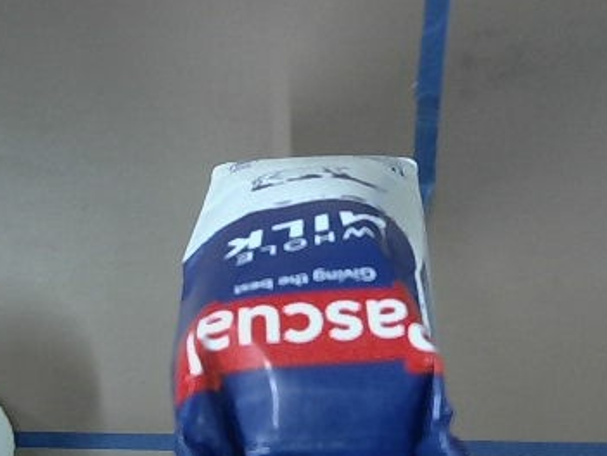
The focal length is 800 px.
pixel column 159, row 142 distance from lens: 0.353 m.
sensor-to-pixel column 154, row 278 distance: 0.374 m.
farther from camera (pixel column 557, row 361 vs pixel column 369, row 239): Pixel column 557, row 361.
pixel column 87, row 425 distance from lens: 0.401 m.
